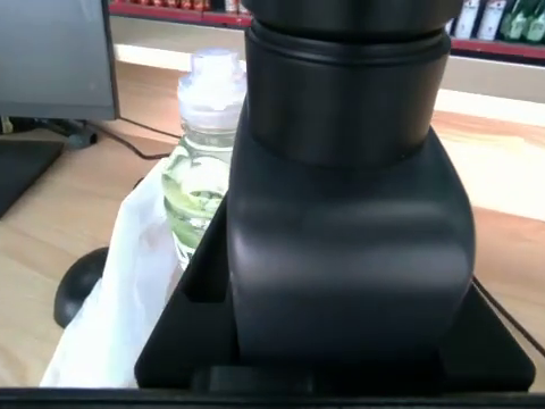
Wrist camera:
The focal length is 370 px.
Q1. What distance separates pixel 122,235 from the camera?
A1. That's 27 cm.

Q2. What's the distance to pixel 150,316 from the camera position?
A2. 28 cm.

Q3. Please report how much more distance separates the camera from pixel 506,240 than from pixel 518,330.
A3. by 10 cm

